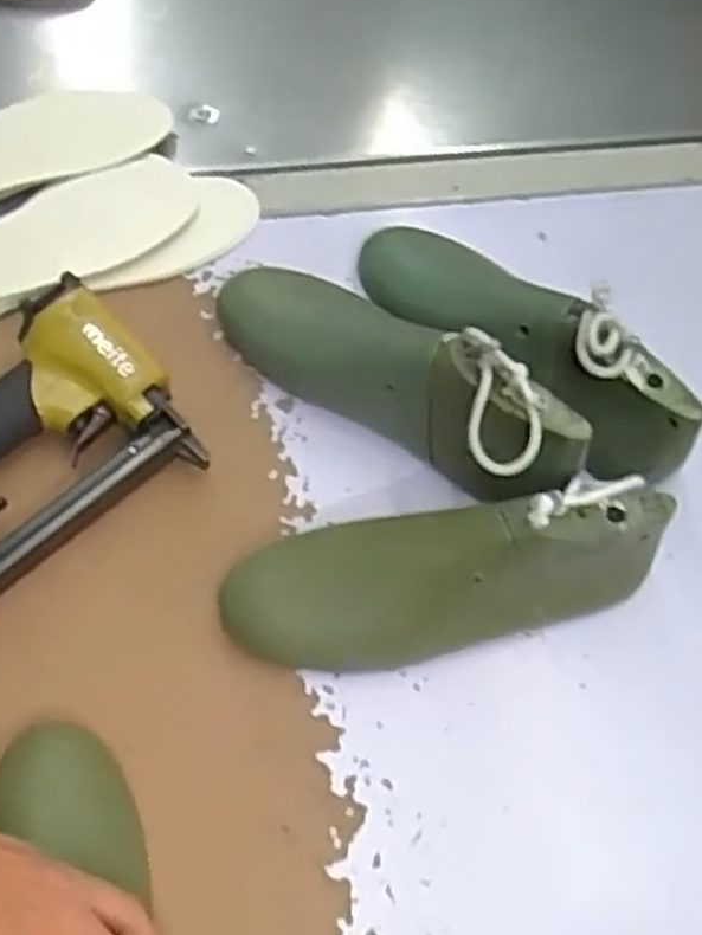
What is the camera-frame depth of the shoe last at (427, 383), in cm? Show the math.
Edge pixels: (229, 277), (580, 472)
True size across the view ~ 23.9 cm
Apparent size = sqrt((580 - 229)**2 + (472 - 277)**2) = 402 px
Focal length ~ 950 px
Distance from the camera = focal length * true size / apparent size = 950 * 23.9 / 402 = 56.5 cm
